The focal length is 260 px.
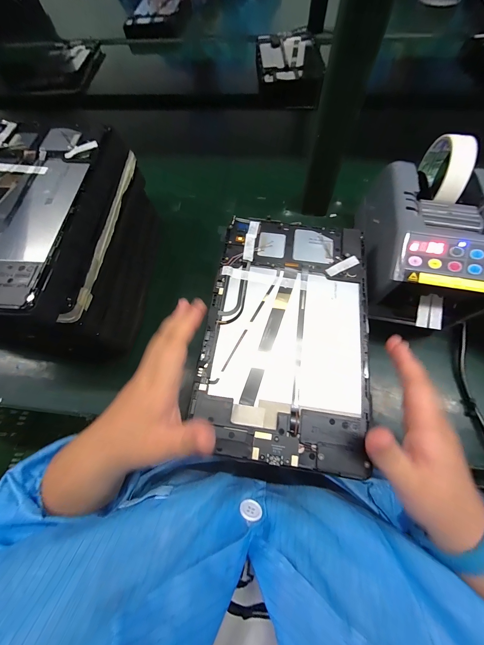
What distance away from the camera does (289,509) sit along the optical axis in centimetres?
22.2

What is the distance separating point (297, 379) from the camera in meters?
0.224

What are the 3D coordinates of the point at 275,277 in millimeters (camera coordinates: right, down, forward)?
(34, -46, 261)

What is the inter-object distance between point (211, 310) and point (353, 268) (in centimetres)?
14.9

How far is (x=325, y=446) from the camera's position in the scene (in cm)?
20.2

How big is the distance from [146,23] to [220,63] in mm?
354

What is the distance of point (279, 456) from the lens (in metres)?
0.200

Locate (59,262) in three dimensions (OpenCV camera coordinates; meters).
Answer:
(-0.159, -0.052, 0.223)

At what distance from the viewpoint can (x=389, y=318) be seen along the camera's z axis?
30.5cm

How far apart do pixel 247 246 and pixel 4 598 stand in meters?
0.298

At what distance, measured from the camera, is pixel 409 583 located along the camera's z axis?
0.164m

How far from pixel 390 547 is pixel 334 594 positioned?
0.058 m

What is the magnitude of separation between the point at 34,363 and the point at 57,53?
0.932 m

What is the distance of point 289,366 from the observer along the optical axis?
0.750ft

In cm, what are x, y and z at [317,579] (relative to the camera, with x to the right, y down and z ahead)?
(4.9, 16.9, 16.9)

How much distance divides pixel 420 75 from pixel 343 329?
48.28 inches

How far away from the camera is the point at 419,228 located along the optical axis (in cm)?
24.1

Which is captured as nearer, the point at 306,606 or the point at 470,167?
the point at 306,606

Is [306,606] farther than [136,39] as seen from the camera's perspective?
No

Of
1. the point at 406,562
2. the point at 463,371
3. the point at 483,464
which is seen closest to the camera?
the point at 406,562

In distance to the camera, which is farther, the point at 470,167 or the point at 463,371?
the point at 463,371

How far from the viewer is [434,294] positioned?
258 mm

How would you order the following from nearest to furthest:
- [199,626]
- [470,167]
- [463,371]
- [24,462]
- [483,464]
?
[199,626] → [24,462] → [470,167] → [483,464] → [463,371]
